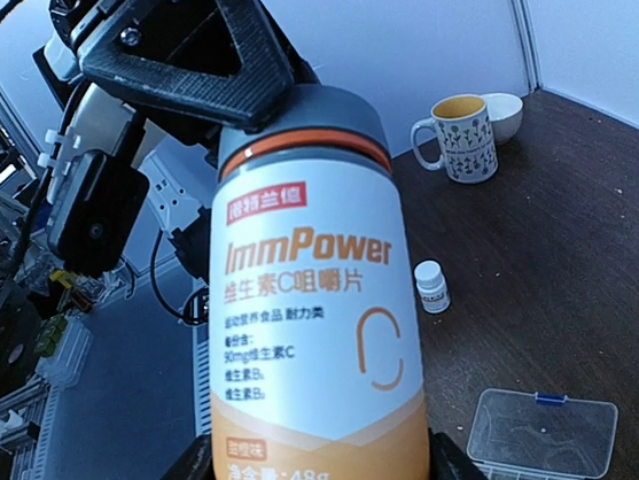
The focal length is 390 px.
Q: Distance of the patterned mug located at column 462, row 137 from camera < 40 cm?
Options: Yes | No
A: No
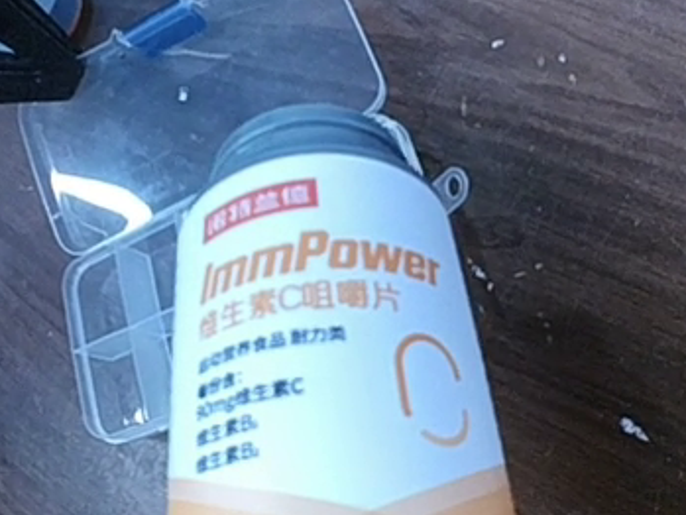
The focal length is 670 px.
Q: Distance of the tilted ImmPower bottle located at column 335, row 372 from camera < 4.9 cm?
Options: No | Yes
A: No
